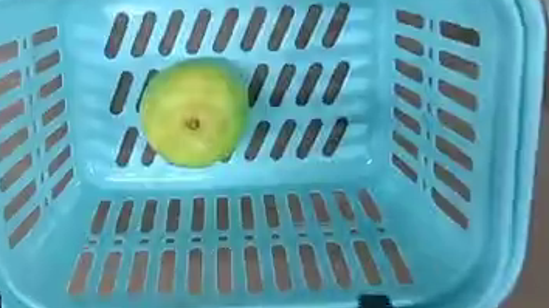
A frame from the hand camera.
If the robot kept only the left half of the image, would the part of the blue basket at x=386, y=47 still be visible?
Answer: No
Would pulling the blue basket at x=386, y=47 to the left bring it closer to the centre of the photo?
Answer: Yes
